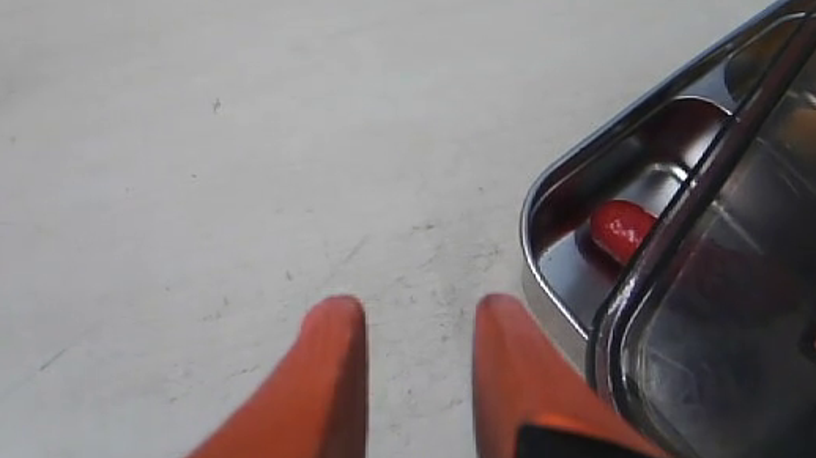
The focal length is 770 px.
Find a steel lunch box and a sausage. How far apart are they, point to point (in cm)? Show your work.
Steel lunch box: pixel (698, 68), depth ≈ 35.0 cm
Sausage: pixel (621, 229), depth ≈ 34.7 cm
Difference across the image ≈ 8.0 cm
Depth difference = 35.0 - 34.7 = 0.3 cm
Total distance = sqrt(difference across the image^2 + depth difference^2) = sqrt(8.0^2 + 0.3^2) = 8.0 cm
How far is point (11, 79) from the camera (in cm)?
38.6
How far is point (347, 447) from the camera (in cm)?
10.0
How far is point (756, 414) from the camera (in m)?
0.325
